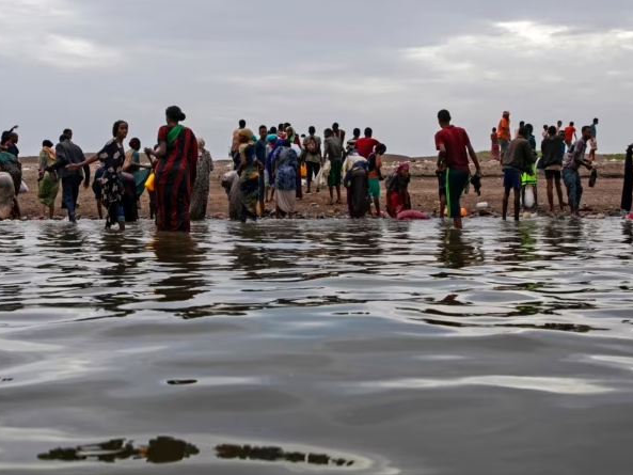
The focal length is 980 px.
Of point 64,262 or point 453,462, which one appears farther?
point 64,262

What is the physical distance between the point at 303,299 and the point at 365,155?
1502 cm

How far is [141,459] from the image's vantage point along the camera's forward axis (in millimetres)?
2545

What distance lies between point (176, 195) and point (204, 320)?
347 inches

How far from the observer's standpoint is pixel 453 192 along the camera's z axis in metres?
15.5

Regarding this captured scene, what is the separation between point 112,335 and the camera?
4672 mm

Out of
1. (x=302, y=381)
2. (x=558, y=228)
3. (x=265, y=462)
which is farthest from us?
(x=558, y=228)

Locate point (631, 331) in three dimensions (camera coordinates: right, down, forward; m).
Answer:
(1.53, 0.46, 4.86)

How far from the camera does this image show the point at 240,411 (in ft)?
10.2

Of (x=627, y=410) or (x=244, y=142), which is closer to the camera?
(x=627, y=410)

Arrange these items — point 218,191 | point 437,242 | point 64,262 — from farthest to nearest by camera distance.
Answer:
point 218,191 → point 437,242 → point 64,262

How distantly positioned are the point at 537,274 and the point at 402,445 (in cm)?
539

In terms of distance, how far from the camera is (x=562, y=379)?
3.64 metres

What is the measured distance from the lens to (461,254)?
1022 cm

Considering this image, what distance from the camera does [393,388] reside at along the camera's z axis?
3463 millimetres

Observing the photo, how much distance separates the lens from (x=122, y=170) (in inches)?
669

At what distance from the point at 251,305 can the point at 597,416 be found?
9.78 ft

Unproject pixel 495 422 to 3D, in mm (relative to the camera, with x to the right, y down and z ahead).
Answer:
(538, 555, 2974)

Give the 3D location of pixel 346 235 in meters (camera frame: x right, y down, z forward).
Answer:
(0.44, -0.03, 14.43)

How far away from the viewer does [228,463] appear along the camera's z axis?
8.23 ft

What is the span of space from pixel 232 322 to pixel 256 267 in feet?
11.5

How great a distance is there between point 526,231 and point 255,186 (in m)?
5.85

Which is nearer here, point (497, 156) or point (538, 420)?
point (538, 420)
